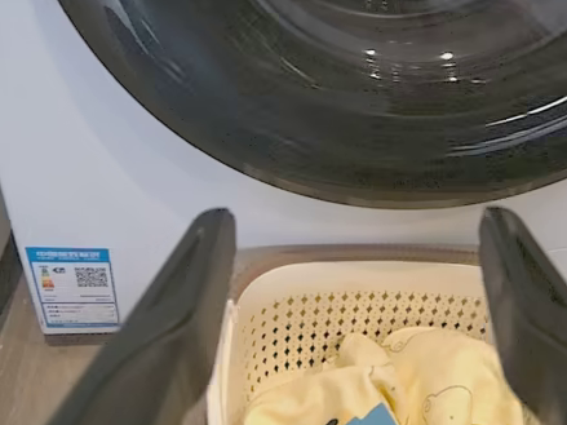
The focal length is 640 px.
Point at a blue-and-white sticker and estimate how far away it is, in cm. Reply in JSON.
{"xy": [71, 274], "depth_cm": 55.5}
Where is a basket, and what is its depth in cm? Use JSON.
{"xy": [324, 293], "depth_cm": 57.5}
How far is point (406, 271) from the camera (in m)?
0.579
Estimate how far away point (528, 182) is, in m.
0.482
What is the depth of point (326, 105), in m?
0.444
